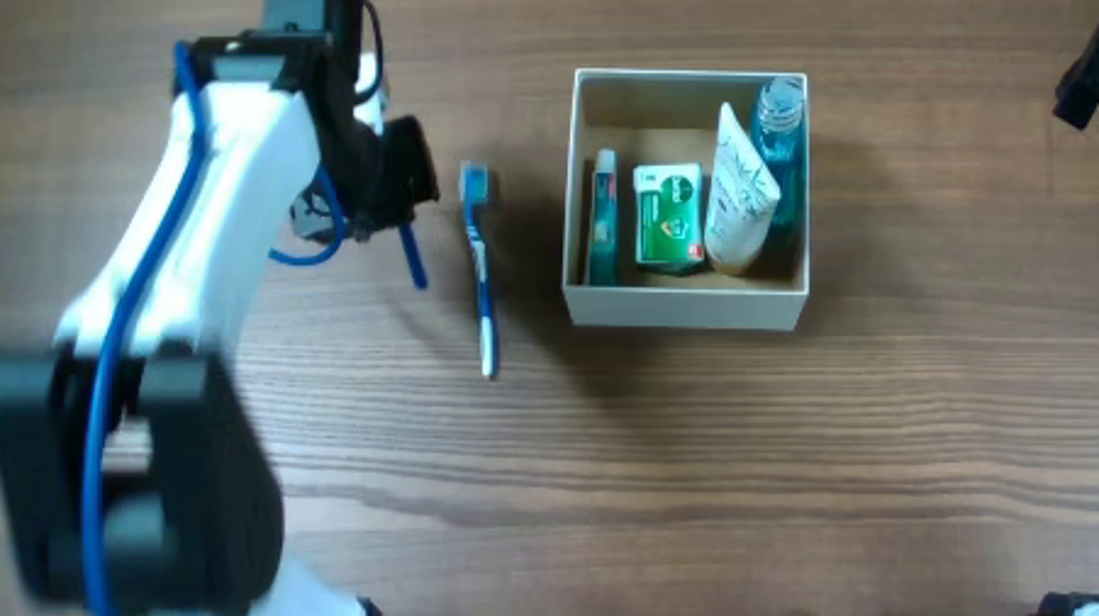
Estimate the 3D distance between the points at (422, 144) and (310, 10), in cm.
13.4
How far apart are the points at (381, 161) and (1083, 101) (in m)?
0.447
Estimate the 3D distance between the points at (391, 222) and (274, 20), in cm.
17.1
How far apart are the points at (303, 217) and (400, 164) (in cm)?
7.8
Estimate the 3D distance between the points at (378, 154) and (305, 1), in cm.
11.3
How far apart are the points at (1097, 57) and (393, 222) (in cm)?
47.8
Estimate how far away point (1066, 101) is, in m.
0.632
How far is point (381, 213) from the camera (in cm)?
77.7
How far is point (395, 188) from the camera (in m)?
0.780
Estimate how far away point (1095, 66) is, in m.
0.624
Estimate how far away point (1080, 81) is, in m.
0.625
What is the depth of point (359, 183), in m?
0.736
